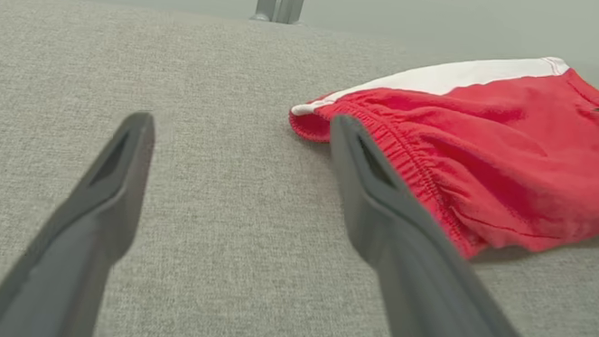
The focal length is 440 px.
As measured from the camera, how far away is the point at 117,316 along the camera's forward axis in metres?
0.19

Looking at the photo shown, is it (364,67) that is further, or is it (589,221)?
(364,67)

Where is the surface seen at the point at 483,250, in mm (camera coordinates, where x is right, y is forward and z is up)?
(100, 268, -43)

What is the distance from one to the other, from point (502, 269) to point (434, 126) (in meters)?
0.09

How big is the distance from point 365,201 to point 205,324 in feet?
0.44

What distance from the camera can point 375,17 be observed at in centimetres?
78.8

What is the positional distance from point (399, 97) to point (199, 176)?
13.9cm

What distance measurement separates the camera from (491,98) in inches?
12.77

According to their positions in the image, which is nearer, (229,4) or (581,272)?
(581,272)

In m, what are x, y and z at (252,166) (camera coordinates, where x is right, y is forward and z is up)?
(-0.028, 0.265, 0.002)

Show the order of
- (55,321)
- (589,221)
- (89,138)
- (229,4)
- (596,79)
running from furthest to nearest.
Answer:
(229,4) > (596,79) > (589,221) > (89,138) > (55,321)

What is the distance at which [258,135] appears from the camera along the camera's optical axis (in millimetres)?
285

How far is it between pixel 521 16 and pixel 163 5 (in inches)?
25.74

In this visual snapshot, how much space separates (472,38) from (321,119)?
67.9 cm

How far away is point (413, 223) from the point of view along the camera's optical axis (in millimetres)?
83

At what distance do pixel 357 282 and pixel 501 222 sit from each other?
0.256 ft

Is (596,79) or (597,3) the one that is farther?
(597,3)

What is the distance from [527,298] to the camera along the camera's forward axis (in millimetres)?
254

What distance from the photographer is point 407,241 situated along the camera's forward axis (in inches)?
3.16

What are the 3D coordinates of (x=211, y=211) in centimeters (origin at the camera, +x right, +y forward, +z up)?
(-4.6, 23.5, -2.3)

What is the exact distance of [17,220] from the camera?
0.20 meters

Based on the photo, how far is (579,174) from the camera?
11.16 inches

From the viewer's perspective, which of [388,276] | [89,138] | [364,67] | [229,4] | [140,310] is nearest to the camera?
[388,276]
